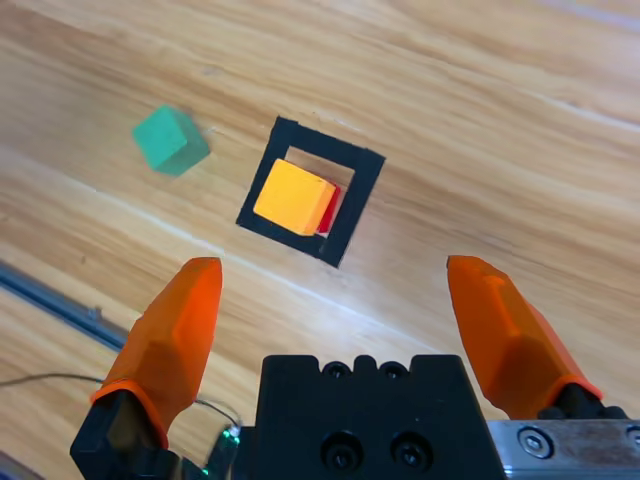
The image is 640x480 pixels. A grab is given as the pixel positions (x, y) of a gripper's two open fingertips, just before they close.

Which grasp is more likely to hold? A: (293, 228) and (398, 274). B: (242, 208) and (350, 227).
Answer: B

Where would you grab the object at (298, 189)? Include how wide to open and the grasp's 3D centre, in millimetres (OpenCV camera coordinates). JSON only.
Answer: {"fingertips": [[272, 245], [328, 153]], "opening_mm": 80, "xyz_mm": [-15, -36, 293]}

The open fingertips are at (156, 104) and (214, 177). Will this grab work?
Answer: Yes

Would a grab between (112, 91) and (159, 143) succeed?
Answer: No

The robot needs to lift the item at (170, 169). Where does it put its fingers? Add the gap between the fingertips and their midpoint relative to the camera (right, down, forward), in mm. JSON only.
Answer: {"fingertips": [[140, 166], [219, 119]], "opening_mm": 88, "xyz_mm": [-128, -95, 354]}

